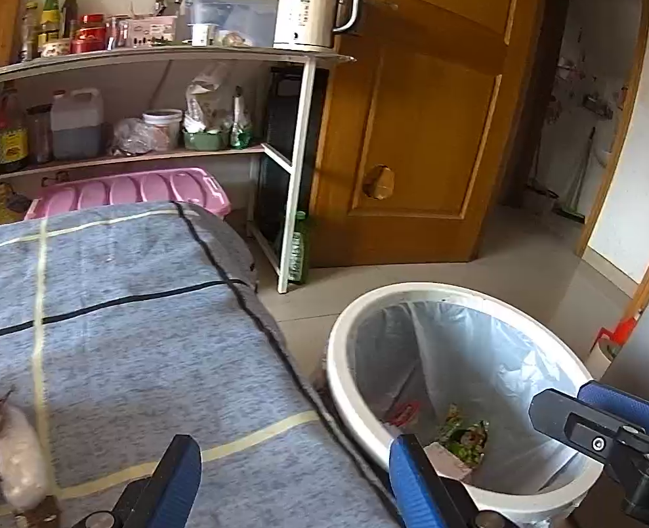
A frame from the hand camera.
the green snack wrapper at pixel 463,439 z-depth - 35.7 centimeters
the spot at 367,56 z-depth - 111.3 centimeters
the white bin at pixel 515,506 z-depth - 18.2 centimeters
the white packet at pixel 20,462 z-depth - 13.4 centimeters
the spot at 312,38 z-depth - 87.5 centimeters
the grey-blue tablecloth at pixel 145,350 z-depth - 24.6 centimeters
